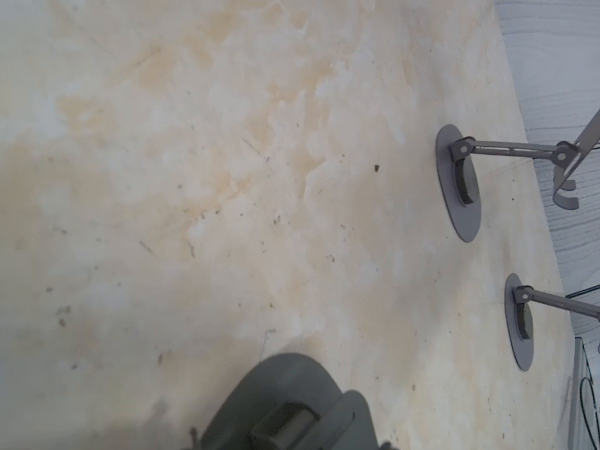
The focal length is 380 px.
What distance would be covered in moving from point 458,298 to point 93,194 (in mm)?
236

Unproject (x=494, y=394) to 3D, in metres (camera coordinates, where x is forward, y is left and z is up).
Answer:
(0.281, -0.142, -0.118)

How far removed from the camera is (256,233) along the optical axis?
0.127m

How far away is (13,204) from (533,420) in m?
0.428

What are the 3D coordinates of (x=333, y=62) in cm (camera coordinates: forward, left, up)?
(18.6, -1.6, 7.2)

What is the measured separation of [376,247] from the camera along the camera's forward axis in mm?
186

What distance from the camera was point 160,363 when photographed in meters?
0.093

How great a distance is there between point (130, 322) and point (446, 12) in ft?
1.181

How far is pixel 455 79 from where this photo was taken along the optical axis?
1.099ft

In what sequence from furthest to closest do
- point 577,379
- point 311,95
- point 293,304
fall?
point 577,379 → point 311,95 → point 293,304

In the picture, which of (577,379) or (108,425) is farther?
(577,379)

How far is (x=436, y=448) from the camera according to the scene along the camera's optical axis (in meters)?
0.198

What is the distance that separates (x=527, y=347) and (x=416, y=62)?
273mm

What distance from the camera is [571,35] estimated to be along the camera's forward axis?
0.516 metres

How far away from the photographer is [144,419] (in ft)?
0.286

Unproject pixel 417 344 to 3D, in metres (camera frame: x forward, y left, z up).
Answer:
(0.202, -0.062, -0.060)

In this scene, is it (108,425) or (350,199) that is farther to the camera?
(350,199)

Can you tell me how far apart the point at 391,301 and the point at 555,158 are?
15.9cm

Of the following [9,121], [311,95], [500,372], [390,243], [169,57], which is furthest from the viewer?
[500,372]

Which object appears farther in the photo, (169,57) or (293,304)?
(293,304)

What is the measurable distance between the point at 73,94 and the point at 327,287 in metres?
0.105

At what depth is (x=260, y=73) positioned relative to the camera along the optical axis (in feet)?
0.470

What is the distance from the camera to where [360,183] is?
18.6cm
